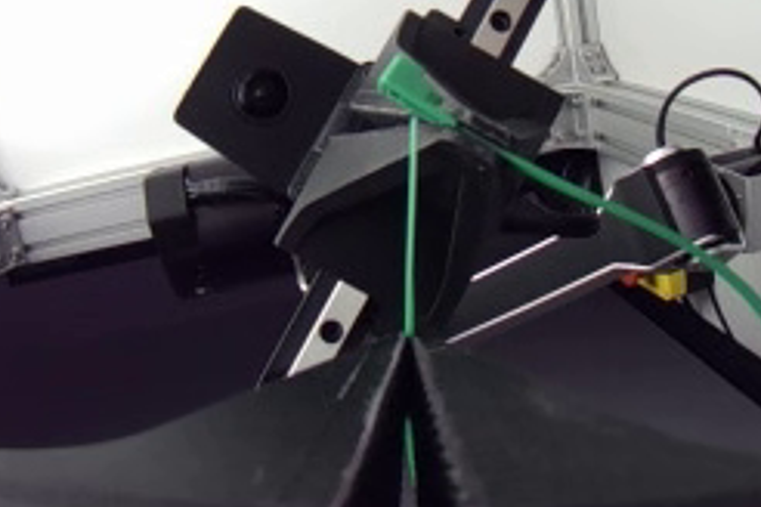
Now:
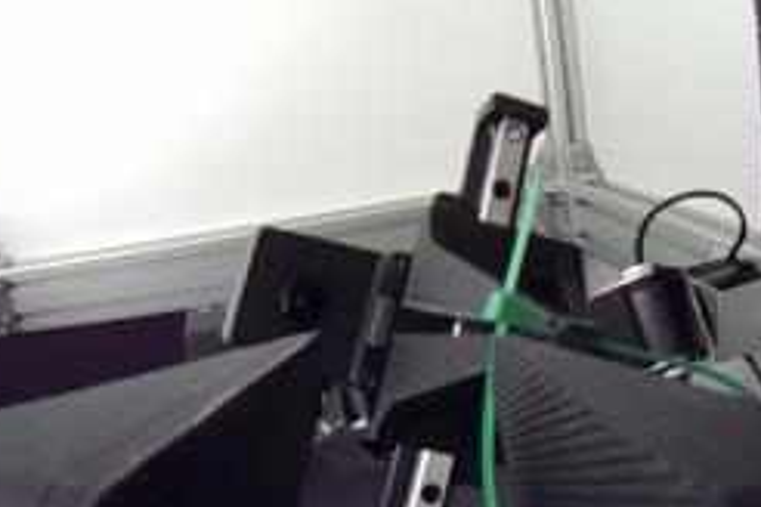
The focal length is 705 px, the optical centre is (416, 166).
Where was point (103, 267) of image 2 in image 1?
[112, 188]
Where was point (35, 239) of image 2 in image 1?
[42, 167]
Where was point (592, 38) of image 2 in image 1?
out of view
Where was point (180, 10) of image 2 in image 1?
out of view
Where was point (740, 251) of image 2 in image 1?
out of view
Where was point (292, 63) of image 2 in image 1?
out of view
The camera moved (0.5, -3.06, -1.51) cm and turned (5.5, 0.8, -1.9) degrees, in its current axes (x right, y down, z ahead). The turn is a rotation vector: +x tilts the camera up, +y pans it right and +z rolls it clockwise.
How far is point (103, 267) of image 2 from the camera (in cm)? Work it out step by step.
Match in image 1: (112, 188)
Lens distortion: too large to triangulate
Depth by eye ≈ 73.2 cm
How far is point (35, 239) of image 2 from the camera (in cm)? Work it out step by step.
Match in image 1: (42, 167)
Lens distortion: too large to triangulate
Depth by eye ≈ 74.4 cm
